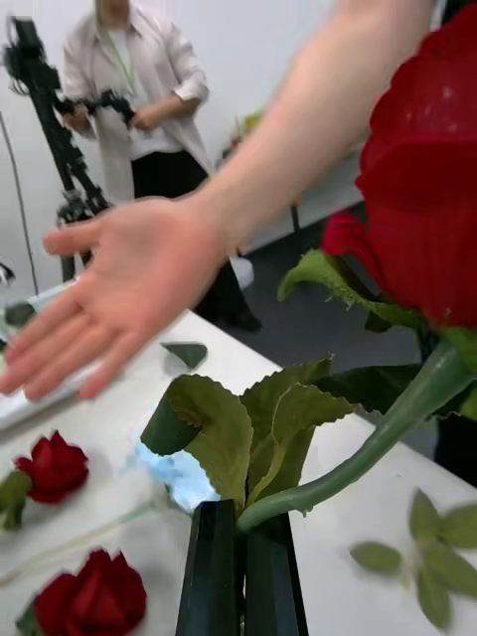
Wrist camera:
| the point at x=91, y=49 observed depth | 57.9in |
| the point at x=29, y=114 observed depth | 74.8in |
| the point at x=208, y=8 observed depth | 82.6in |
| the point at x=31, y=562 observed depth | 17.6in |
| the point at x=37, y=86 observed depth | 36.4in |
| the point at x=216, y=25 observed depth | 84.7in |
